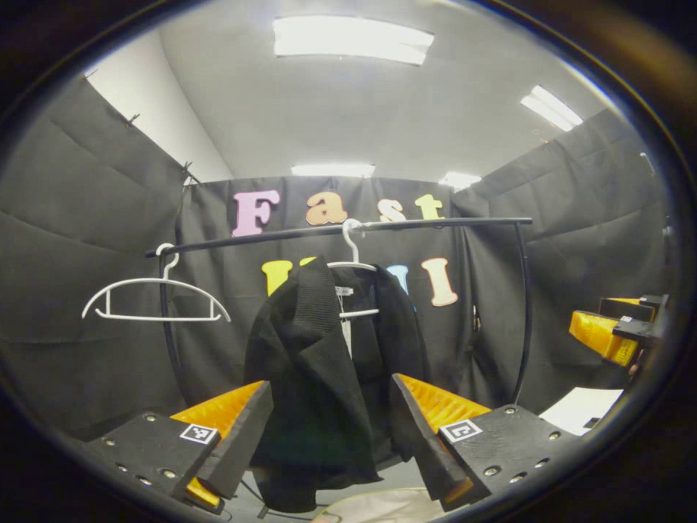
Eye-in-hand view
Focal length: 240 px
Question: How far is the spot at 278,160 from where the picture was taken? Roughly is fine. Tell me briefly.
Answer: About 2951 mm from the camera.

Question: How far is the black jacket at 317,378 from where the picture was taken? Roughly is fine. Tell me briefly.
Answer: About 255 mm from the camera.

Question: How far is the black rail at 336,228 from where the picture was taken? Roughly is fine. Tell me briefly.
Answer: About 459 mm from the camera.

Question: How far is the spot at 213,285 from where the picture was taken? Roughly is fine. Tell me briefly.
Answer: About 1054 mm from the camera.

